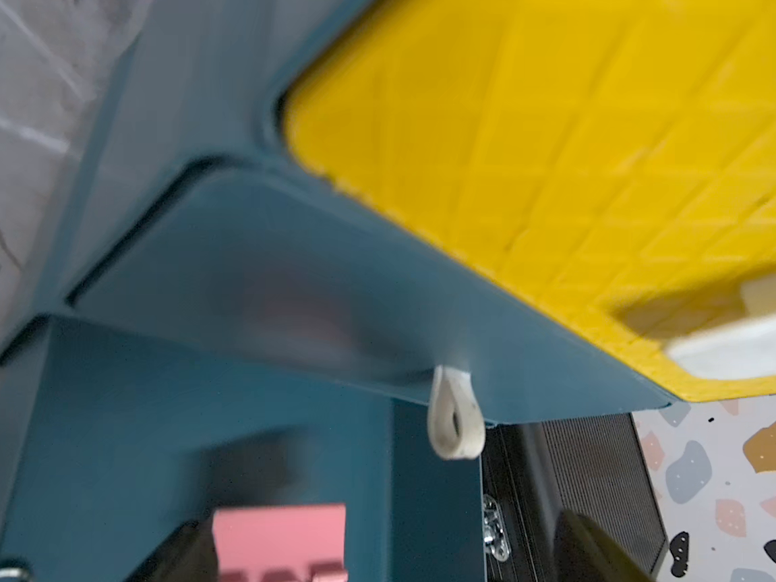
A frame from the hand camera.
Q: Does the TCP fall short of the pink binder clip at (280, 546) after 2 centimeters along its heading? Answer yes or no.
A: yes
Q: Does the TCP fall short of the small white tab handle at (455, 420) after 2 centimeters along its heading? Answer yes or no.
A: yes
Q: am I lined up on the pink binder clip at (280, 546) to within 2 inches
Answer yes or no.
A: no
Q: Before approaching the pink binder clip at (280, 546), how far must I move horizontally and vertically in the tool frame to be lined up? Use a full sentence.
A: In the gripper's own frame, pointing the fingers straight at the pink binder clip at (280, 546) calls for a shift of 3.8 centimeters to the left and 6.2 centimeters down.
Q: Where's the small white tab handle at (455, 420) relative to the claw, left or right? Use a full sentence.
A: Compared with the jaws, the small white tab handle at (455, 420) is off to the right.
